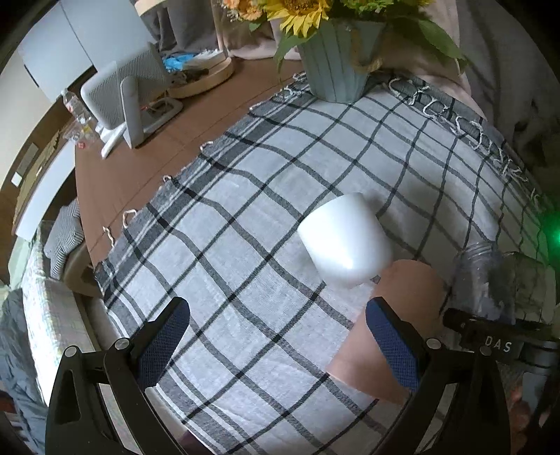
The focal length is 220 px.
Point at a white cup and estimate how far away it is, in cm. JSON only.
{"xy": [345, 240], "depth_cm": 14.8}
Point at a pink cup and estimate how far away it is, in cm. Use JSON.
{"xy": [410, 297], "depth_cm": 12.8}
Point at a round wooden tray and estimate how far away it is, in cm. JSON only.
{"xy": [205, 80], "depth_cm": 35.1}
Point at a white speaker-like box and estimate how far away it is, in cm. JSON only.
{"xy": [119, 95], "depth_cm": 22.5}
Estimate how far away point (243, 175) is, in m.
0.253
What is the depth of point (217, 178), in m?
0.259
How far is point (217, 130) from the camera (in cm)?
30.8
